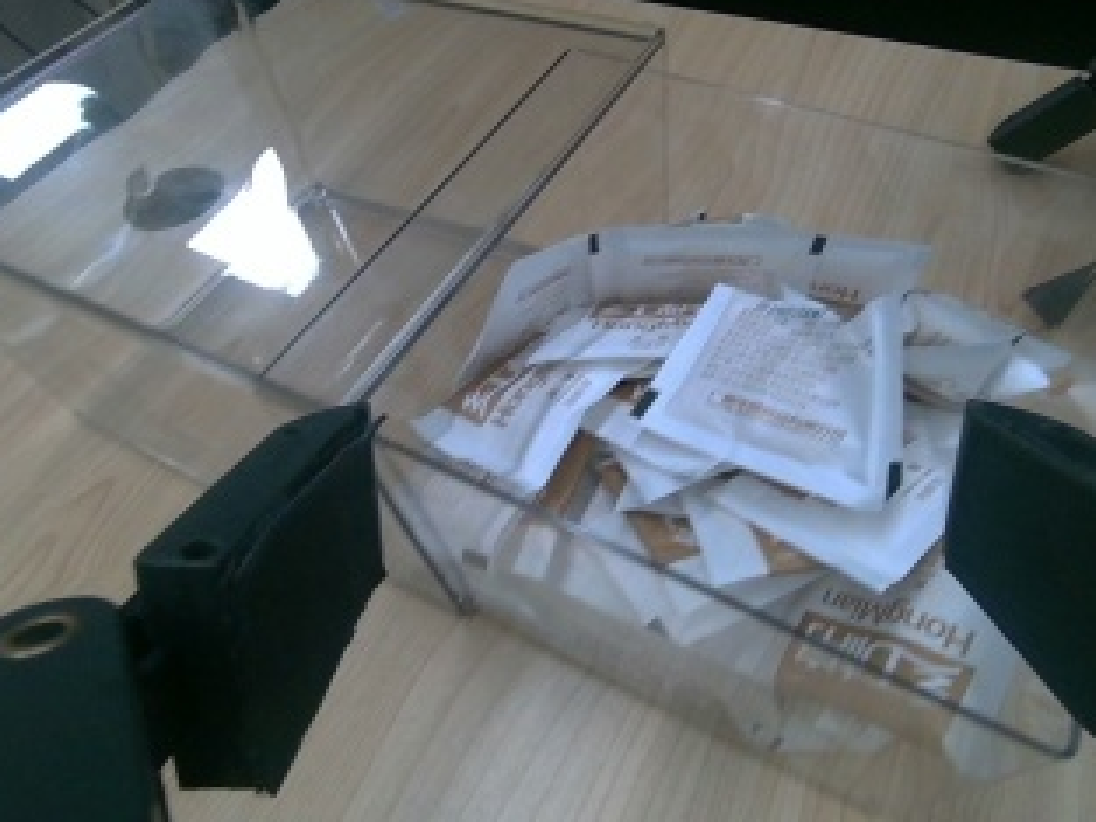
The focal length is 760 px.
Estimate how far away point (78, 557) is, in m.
0.26
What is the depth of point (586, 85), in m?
0.22
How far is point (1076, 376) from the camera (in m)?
0.19
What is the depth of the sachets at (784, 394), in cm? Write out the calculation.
True size: about 4.5 cm
Edge pixels: (757, 471), (817, 306)
Apparent size = sqrt((817 - 757)^2 + (471 - 306)^2) = 176 px
Distance from the camera = focal length * true size / apparent size = 760 * 4.5 / 176 = 19.4 cm
